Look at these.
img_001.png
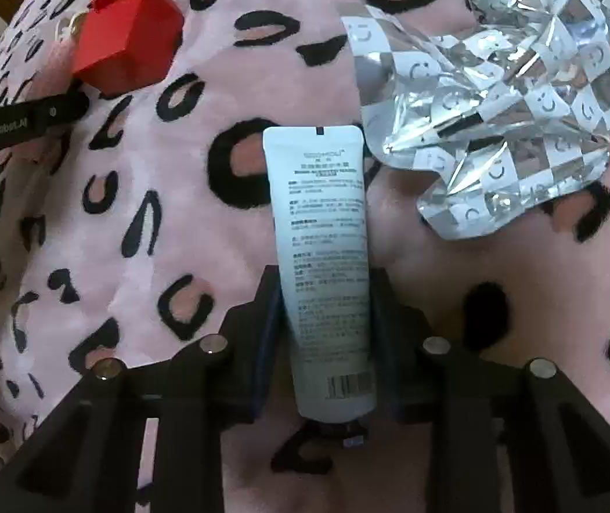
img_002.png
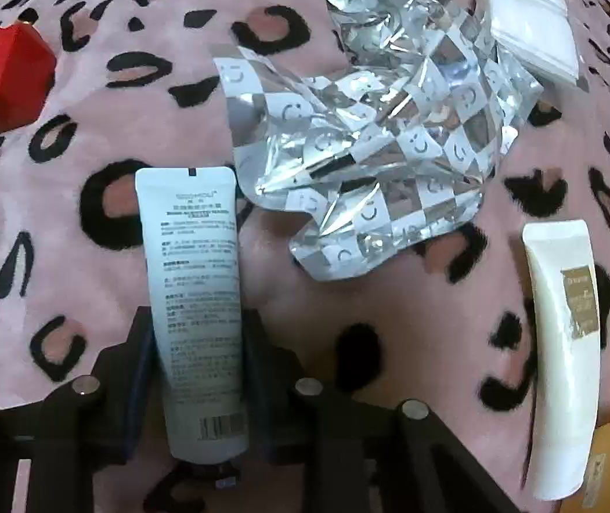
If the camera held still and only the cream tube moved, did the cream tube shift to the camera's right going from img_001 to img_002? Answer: No.
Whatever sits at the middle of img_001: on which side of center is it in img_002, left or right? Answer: Left.
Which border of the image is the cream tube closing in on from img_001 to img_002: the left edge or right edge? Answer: Left edge.
